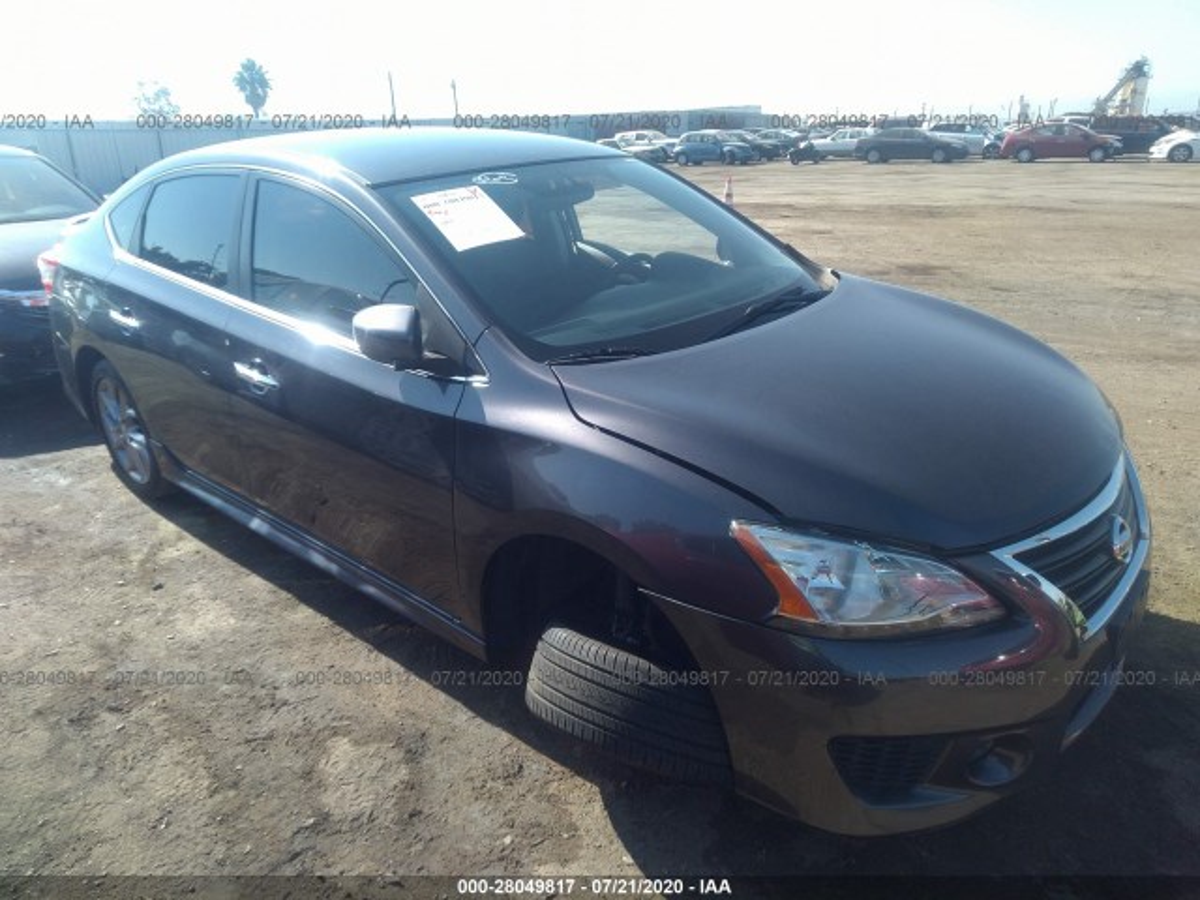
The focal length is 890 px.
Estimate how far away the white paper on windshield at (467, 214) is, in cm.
293.8
